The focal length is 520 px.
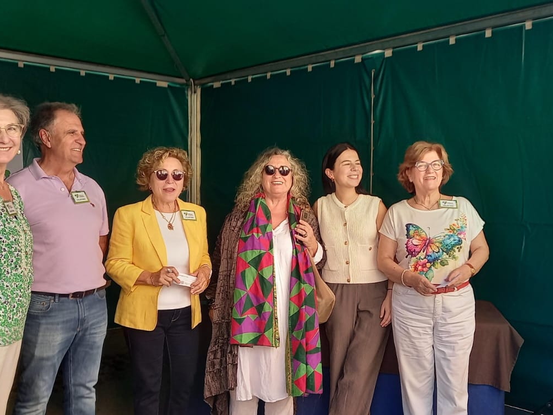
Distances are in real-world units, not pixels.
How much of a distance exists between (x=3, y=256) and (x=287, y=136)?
3052 millimetres

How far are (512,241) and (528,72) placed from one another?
1.01 m

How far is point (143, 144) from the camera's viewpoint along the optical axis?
5140 mm

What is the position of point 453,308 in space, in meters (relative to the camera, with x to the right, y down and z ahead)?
(0.83, 0.47, 2.41)

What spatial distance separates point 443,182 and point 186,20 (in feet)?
8.32

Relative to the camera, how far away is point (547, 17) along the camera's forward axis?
295 centimetres

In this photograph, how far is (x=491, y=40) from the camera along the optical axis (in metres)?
3.19

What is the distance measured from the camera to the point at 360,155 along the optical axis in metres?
3.88

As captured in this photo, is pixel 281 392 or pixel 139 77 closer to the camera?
pixel 281 392

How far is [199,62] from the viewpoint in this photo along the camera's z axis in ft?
15.9

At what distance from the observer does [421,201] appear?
259cm

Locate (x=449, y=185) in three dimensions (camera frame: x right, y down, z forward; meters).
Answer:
(1.13, -0.15, 3.35)

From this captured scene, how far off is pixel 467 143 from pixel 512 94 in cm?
39

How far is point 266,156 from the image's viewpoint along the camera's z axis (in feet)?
8.63

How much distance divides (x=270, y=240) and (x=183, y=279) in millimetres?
446

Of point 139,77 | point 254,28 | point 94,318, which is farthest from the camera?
point 139,77

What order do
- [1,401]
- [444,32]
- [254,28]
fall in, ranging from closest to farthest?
[1,401]
[444,32]
[254,28]

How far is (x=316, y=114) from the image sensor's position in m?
4.26

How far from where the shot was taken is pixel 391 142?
12.1 ft

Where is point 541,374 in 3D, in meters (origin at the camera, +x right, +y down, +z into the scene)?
(1.56, 0.99, 3.02)

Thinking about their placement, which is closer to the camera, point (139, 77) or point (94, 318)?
point (94, 318)

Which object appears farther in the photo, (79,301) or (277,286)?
(277,286)

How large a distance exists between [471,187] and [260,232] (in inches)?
61.5
